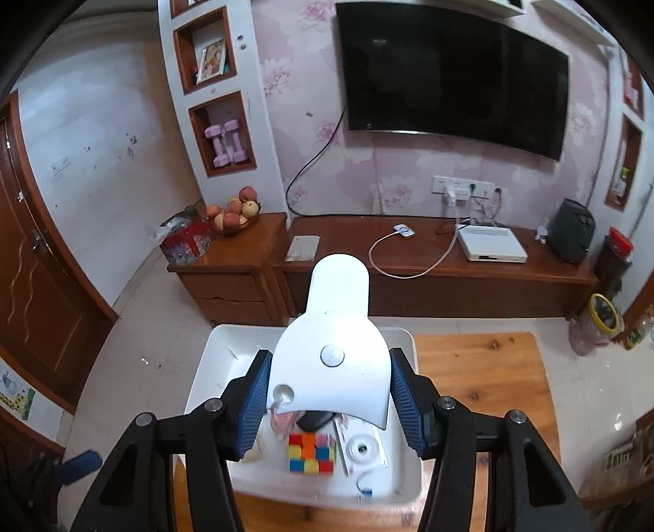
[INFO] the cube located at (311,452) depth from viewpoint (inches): 10.2
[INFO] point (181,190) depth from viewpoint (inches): 80.7
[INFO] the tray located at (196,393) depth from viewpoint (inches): 11.9
